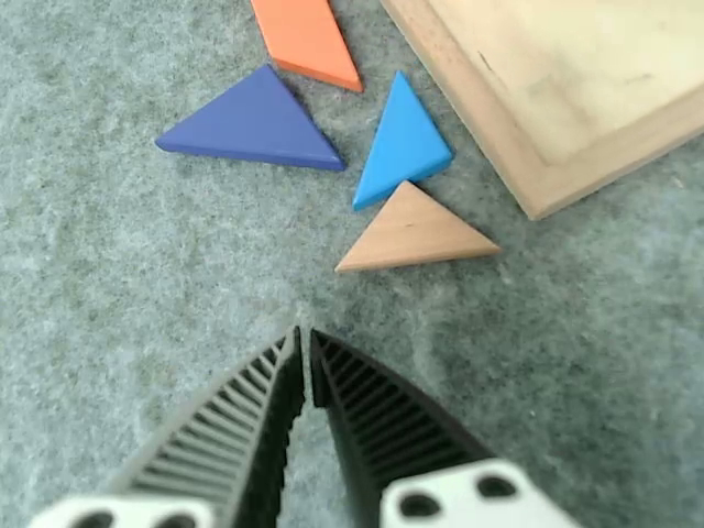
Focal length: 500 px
- Is the spot at pixel (268, 389) nearer the camera than the spot at pixel (165, 263) is? True or false?
= True
- Is the spot at pixel (573, 466) nearer the camera than the spot at pixel (444, 47) is? True or false?
= True
- Give the depth of the spot at pixel (91, 397) relative to the camera. Answer in cm. A rough figure will do. Leave out the unit.
= 16
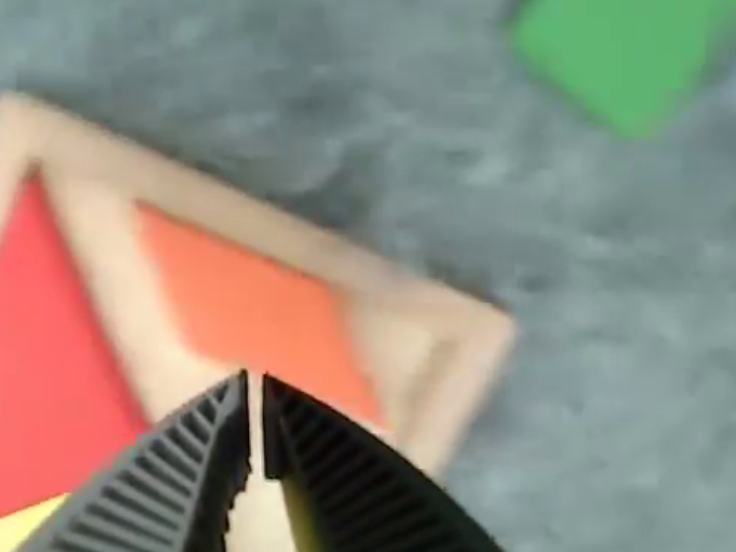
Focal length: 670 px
- Give the depth of the spot at pixel (76, 166) relative to the camera. Answer in cm. A rough figure will do. Leave out the unit.
= 13
